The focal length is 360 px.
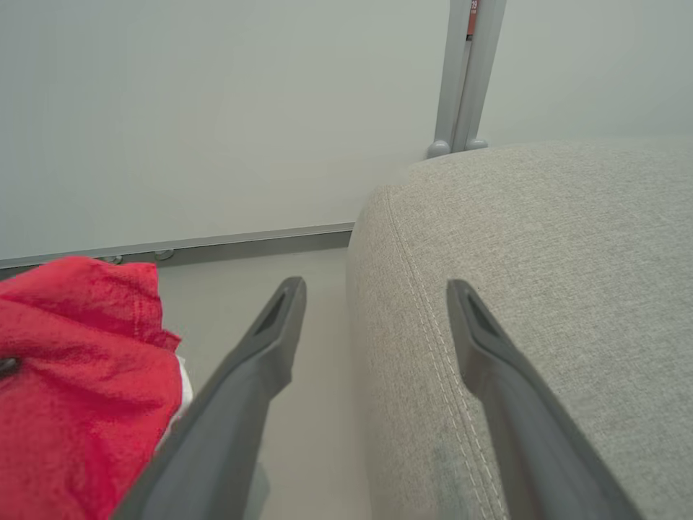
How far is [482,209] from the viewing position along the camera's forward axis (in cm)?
27.1

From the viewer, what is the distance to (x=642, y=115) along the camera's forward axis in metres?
0.63

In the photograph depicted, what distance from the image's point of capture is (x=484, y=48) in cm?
53.4

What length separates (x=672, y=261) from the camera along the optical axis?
203 millimetres

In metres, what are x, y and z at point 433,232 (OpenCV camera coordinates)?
(0.068, -0.021, 0.272)

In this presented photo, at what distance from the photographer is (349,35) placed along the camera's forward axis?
0.50 meters

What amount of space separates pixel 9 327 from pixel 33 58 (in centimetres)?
47.2

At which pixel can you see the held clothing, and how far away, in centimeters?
(51, 375), 22.0 centimeters

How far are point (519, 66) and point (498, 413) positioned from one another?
2.120 feet

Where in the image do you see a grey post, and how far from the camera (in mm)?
[463,73], 564 mm

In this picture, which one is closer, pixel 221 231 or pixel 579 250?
pixel 579 250

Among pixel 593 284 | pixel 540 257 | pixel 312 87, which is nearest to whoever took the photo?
pixel 593 284

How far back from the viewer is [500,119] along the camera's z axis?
2.007 feet

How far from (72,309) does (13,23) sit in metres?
0.47

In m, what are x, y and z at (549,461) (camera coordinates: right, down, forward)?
(0.033, 0.033, 0.056)

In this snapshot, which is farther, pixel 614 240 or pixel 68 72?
pixel 68 72

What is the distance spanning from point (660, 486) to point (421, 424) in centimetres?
10.6

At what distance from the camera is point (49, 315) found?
0.22 metres

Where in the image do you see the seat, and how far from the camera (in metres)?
(622, 253), 0.214 metres

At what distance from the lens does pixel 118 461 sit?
0.23m
